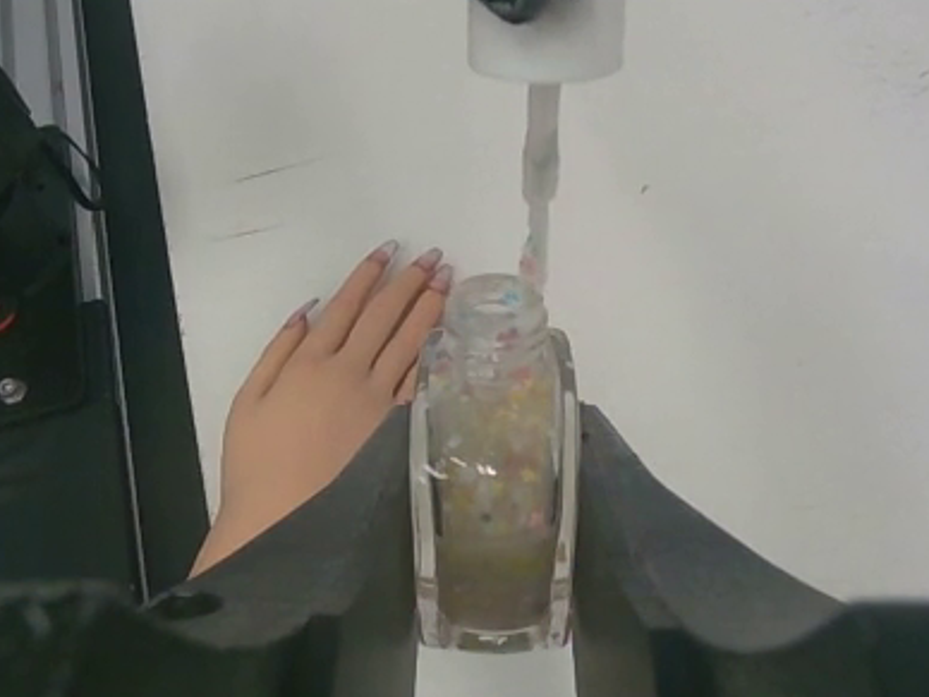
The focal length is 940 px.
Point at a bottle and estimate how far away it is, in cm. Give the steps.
Location: (494, 410)
Edge pixels: (494, 276), (494, 650)
Size in pixels = 650 - 276 = 374 px
Physical size ≈ 4.9 cm
Depth = focal length · physical size / size in pixels = 940 · 4.9 / 374 = 12.3 cm
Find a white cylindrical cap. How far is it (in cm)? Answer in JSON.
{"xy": [575, 44], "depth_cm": 8.8}
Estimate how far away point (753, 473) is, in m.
0.449
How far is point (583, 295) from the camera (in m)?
0.504
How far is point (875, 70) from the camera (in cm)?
58.3
